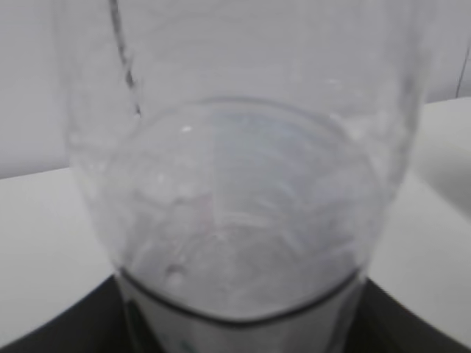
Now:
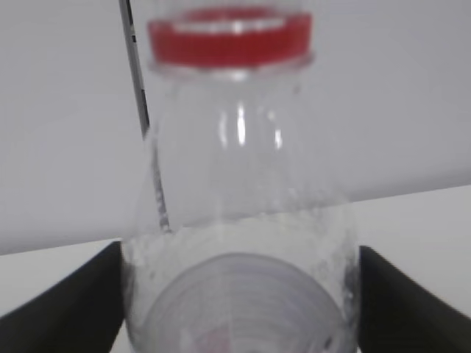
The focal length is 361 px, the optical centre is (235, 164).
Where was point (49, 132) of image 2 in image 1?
[29, 59]
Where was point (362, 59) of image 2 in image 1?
out of view
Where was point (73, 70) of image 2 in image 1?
out of view
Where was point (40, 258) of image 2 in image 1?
[33, 180]
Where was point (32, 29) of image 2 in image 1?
out of view
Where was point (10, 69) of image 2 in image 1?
out of view
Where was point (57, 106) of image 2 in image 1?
[34, 33]
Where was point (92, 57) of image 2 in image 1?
out of view
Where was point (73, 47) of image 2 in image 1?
out of view
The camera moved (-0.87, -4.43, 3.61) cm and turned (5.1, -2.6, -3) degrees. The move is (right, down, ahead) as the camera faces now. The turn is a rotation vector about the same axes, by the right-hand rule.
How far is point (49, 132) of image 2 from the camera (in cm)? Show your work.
Same point in image 1: (29, 59)
Lens distortion: small
Without the rotation = (29, 59) rotated by (-5.1, 2.6, 3) degrees = (59, 85)
Disparity in y = 85 - 132 = -47 px
Pixels from centre = 85 - 164 = -79 px
Depth = (focal length × move down - pixels from centre × move ahead) / disparity = (361 × (-4.43) - (-79) × 3.61) / (-47) = (-1599.23 - (-285.19)) / (-47) = -1314.04 / (-47) = 28.0 cm
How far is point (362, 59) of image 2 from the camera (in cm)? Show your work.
Same point in image 1: out of view, so can't triangulate
Depth ≈ 31.6 cm
